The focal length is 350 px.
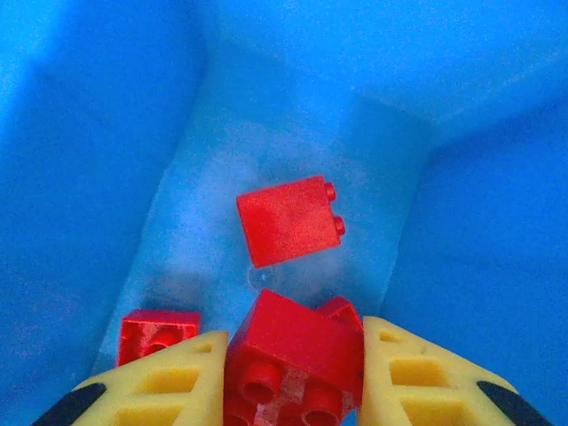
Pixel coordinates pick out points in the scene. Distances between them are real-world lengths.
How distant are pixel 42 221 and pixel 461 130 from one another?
0.568 ft

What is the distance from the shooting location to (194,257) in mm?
170

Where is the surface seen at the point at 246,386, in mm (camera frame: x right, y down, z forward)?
(-8, 38, 75)

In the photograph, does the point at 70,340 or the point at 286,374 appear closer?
the point at 286,374

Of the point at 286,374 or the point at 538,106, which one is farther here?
the point at 538,106

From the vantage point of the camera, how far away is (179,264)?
169 millimetres

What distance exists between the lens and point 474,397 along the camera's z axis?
0.188ft

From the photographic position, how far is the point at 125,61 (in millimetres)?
97

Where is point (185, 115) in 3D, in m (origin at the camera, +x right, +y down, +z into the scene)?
(-0.047, -0.046, 0.164)

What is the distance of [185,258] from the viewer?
170 millimetres

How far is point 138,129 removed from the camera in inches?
4.75

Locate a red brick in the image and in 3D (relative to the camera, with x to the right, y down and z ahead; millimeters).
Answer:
(300,335), at (4, 28, 80)

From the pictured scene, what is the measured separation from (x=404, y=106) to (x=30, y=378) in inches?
7.60

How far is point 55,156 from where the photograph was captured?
81 millimetres

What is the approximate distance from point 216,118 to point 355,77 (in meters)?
0.073

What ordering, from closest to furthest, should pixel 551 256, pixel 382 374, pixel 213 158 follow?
pixel 382 374, pixel 551 256, pixel 213 158

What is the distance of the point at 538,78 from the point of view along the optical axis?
12.1 centimetres

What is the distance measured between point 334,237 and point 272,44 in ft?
0.327
